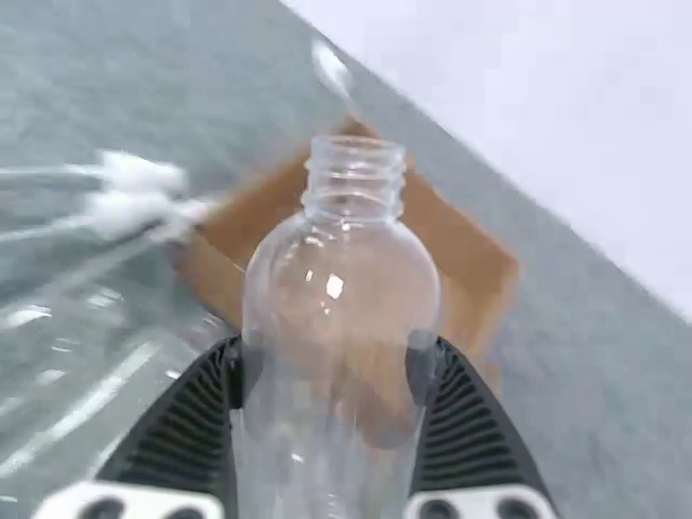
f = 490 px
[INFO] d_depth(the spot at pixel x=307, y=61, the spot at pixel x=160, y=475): 385 mm
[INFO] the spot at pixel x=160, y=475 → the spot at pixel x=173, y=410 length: 15 mm
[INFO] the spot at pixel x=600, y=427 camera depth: 333 mm
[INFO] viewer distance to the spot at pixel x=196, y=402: 99 mm
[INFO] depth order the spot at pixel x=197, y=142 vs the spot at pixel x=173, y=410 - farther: The spot at pixel x=197, y=142
